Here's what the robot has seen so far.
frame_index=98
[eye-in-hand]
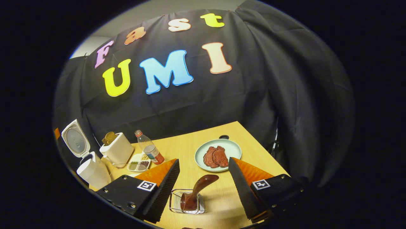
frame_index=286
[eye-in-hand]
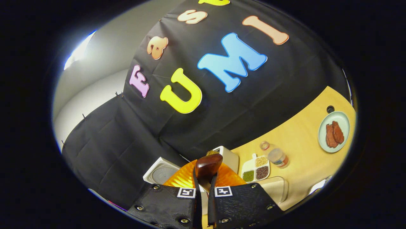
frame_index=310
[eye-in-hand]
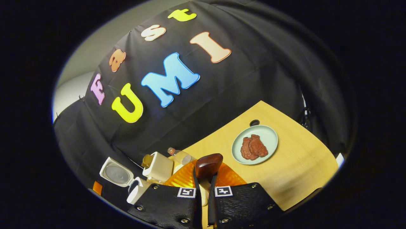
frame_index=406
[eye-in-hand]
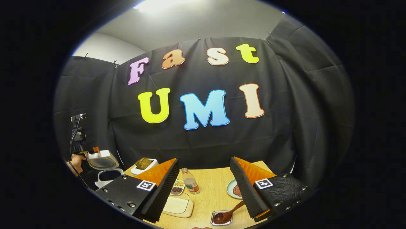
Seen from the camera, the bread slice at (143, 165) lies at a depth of 45cm.
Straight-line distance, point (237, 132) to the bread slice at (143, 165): 67cm.
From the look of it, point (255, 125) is 69cm from the camera.
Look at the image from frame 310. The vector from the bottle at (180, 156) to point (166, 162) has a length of 29cm.
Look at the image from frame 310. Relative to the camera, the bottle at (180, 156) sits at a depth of 37cm.
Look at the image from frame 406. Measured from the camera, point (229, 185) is 42cm away.
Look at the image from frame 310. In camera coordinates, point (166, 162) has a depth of 56cm.
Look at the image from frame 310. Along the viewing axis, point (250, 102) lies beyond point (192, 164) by 51cm.
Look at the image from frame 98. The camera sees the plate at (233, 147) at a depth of 42cm.
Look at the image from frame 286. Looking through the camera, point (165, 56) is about 57cm away.
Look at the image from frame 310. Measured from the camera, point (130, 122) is 70cm away.
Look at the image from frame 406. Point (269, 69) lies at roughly 68cm from the camera.
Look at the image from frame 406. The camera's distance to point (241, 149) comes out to 70cm.
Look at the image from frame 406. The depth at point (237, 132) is 71cm.
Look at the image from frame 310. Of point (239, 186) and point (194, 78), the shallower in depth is point (239, 186).
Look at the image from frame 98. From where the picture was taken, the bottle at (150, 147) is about 34cm away.
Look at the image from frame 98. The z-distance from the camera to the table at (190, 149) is 48cm.
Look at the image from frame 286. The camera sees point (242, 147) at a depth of 63cm.
